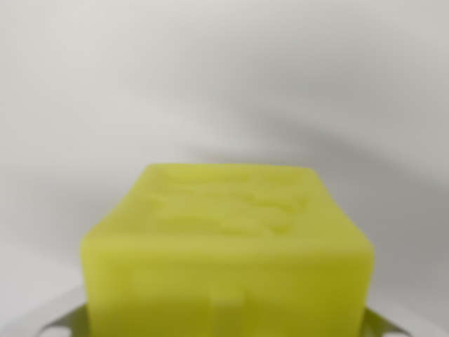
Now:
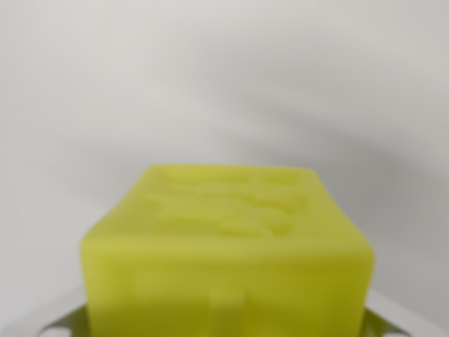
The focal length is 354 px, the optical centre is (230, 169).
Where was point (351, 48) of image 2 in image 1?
[410, 41]
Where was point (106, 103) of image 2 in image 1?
[50, 121]
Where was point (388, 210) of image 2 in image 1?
out of view
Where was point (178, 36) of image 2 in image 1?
[154, 22]
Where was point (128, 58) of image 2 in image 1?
[81, 55]
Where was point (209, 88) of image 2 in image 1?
[200, 98]
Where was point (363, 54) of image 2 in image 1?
[428, 49]
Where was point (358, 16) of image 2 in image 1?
out of view
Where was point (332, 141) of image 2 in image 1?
[377, 174]
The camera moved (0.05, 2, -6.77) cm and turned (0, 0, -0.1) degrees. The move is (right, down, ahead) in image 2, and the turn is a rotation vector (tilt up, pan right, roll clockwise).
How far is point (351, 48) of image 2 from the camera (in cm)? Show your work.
Match in image 1: (410, 41)
Lens distortion: small
With the camera's turn undone = (410, 41) rotated by (0, 0, 0.1) degrees = (410, 41)
Disparity in x = 410 - 351 = 59 px
Pixels from centre = 410 - 230 = 180 px
Depth = (focal length * move right - pixels from centre * move ahead) / disparity = (354 * 0.05 - 180 * (-6.77)) / 59 = (17.7 - (-1218.6)) / 59 = 1236.3 / 59 = 21.0 cm
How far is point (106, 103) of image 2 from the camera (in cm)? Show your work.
Match in image 1: (50, 121)
Lens distortion: small
With the camera's turn undone = (50, 121) rotated by (0, 0, 0.1) degrees = (50, 121)
Disparity in x = 50 - 106 = -56 px
Pixels from centre = 50 - 230 = -180 px
Depth = (focal length * move right - pixels from centre * move ahead) / disparity = (354 * 0.05 - (-180) * (-6.77)) / (-56) = (17.7 - 1218.6) / (-56) = -1200.9 / (-56) = 21.4 cm
